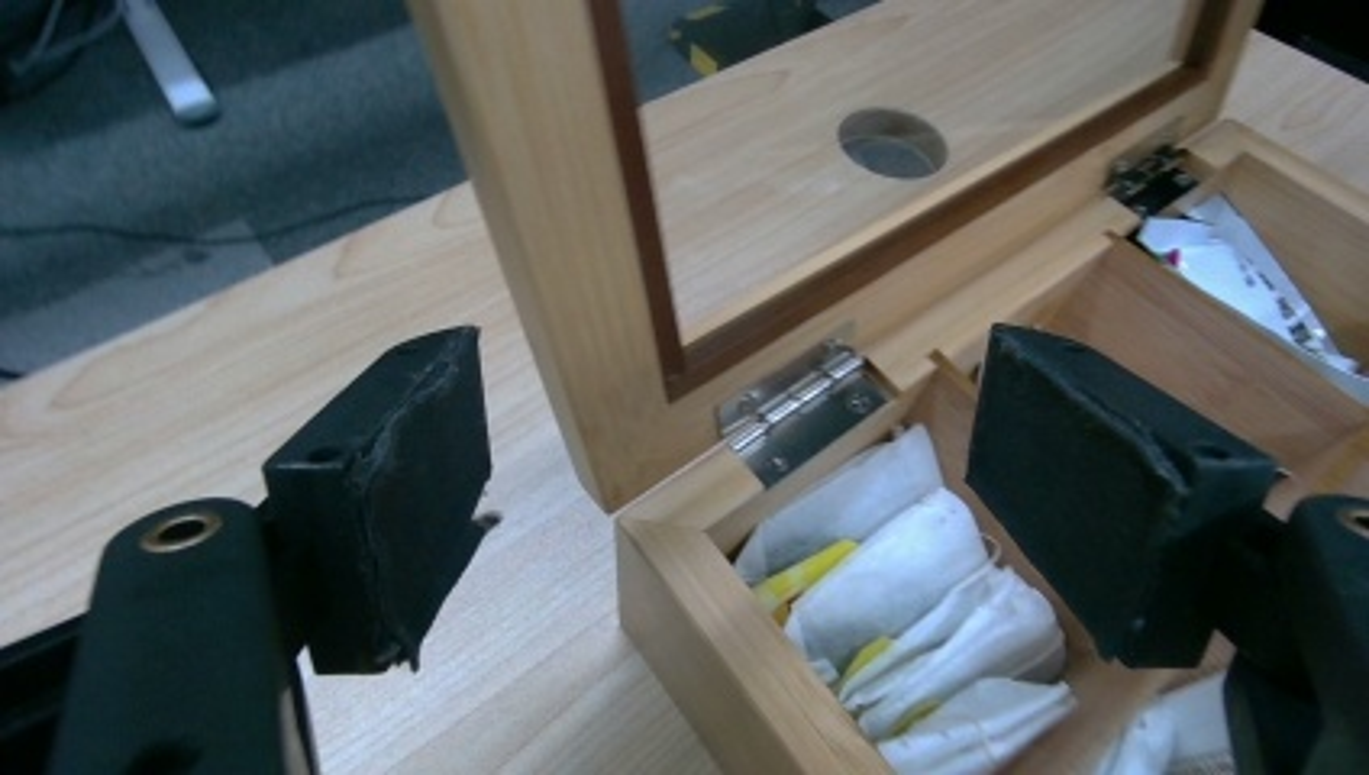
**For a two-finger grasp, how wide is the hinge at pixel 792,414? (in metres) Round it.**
0.02

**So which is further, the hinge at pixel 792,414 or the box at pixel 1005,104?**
box

